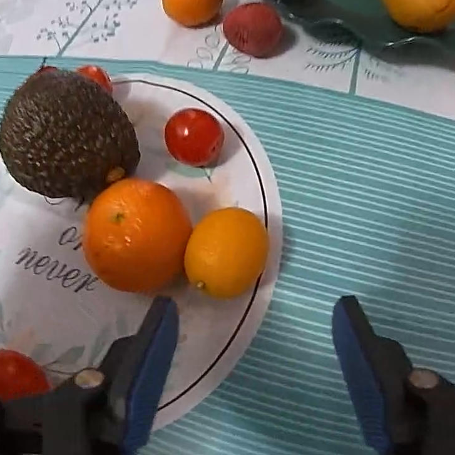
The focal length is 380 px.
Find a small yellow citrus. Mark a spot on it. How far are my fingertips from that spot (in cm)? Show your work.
Where the fingertips would meet: at (258, 309), depth ≈ 12.9 cm
Small yellow citrus: at (226, 251), depth ≈ 13.5 cm
Forward = object depth − fingertip depth = 13.5 − 12.9 = 0.6 cm
Right of the fingertips ≈ -1.1 cm
Down from the fingertips ≈ -2.0 cm
Straight-line distance = √(forward² + right² + down²) = √(0.6² + (-1.1)² + (-2.0)²) = 2.4 cm
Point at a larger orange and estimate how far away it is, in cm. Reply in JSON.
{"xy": [136, 236], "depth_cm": 13.6}
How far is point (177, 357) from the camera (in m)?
0.148
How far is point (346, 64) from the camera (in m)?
0.210
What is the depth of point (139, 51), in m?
0.232
